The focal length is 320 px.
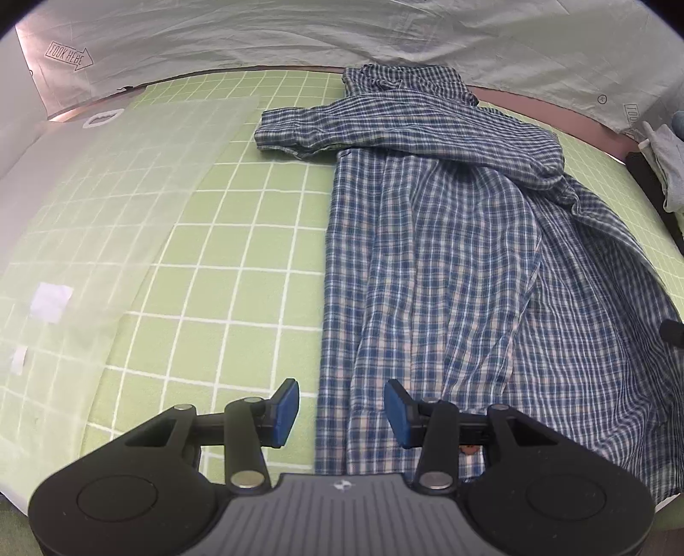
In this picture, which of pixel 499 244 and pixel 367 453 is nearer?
pixel 367 453

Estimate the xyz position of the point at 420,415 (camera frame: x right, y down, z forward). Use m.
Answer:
(0.026, 0.034, 0.097)

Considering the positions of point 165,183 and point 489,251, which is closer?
point 489,251

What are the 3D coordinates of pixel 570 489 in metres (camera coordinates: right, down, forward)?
(0.048, 0.038, 0.046)

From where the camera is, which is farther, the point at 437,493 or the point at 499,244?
the point at 499,244

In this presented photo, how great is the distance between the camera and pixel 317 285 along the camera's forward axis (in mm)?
234

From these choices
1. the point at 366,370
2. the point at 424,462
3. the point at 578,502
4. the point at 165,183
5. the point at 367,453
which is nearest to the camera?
the point at 578,502

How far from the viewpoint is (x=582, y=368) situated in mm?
214

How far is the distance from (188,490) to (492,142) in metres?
0.36

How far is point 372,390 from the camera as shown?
0.19 m

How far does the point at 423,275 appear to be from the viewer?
232 millimetres

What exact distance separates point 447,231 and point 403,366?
0.13 m

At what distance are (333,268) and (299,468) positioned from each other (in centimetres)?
13.9

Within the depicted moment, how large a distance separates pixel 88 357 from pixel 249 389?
0.449 feet

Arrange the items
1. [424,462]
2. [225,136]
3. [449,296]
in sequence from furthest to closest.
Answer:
[225,136], [449,296], [424,462]

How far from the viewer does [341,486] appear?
0.06 meters

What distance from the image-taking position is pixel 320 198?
0.28 metres

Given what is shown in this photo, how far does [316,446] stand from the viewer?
0.18 m

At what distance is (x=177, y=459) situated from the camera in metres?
0.06

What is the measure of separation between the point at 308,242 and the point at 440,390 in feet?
0.50

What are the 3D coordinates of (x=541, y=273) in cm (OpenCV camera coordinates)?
(18.4, -3.4, 25.1)

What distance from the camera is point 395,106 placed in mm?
301

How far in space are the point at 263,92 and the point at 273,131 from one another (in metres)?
0.19
